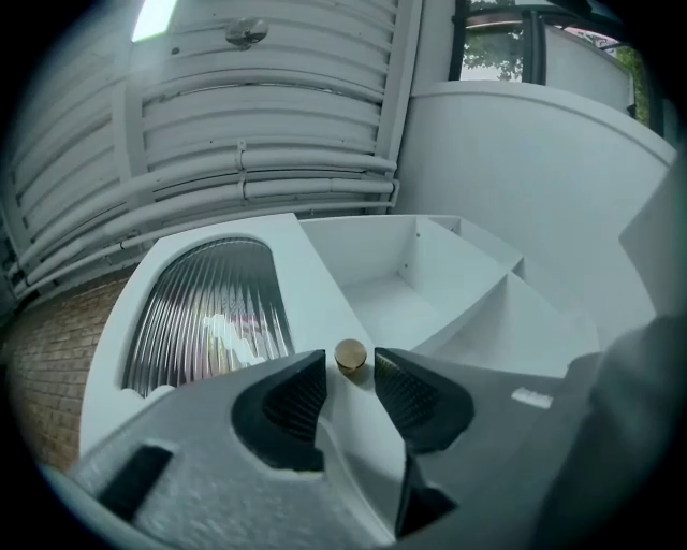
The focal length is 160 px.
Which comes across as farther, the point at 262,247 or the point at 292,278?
the point at 262,247

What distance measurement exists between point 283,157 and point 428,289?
0.891 meters

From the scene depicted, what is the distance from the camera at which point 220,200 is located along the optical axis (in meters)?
0.658

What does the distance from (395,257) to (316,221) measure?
0.331m

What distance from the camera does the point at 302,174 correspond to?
1.093 meters

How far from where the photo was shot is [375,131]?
1.119 metres

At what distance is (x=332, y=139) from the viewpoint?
3.401 feet

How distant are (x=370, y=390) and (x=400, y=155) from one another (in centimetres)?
156.0

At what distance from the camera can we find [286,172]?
1029mm

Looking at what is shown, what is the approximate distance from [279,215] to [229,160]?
645 mm

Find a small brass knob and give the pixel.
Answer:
(350, 357)

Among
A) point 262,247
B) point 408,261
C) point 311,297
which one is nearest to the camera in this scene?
point 311,297

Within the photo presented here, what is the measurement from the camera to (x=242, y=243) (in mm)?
215

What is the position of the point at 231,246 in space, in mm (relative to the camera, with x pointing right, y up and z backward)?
(-170, 39, -207)

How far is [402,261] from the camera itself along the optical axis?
59.3cm

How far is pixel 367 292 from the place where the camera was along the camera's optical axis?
535mm

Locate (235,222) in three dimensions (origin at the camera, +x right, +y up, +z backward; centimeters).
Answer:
(-21.7, 9.8, -27.3)

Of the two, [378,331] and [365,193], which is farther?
[365,193]
